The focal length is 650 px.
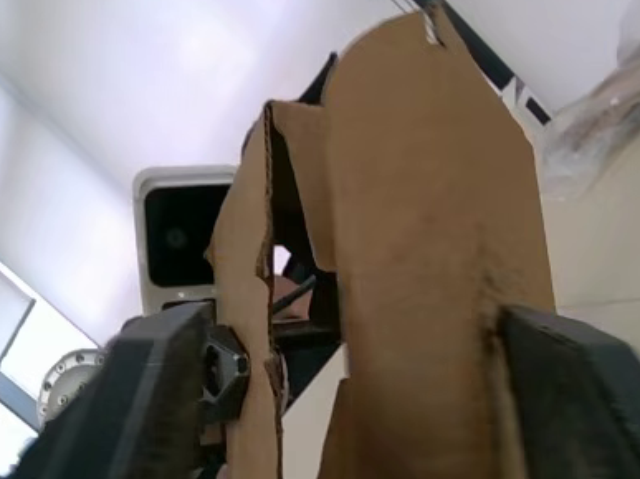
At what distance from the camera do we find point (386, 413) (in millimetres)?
94

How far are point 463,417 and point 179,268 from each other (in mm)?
179

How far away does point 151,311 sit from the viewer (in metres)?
0.255

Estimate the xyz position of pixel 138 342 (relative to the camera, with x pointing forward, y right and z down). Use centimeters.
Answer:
(8.0, -2.3, 1.3)

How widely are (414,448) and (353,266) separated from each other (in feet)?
0.096

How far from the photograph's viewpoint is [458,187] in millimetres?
106

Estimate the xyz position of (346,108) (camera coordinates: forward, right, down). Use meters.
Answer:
(0.114, 0.004, -0.022)

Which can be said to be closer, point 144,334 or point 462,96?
point 144,334

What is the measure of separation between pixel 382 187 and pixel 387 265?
1.4 centimetres

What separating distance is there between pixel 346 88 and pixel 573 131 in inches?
25.73

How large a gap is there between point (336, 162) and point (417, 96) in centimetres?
1.8

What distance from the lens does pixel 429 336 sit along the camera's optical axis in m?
0.096

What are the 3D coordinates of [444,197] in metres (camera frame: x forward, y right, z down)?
(0.105, 0.020, -0.007)

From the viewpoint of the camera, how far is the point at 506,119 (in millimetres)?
132

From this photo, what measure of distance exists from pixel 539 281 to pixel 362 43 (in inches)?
2.14

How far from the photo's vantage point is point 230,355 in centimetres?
14.2

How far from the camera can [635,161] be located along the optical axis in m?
0.576

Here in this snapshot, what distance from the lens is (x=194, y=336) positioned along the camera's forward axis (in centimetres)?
9.6

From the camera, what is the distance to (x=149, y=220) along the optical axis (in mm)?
247
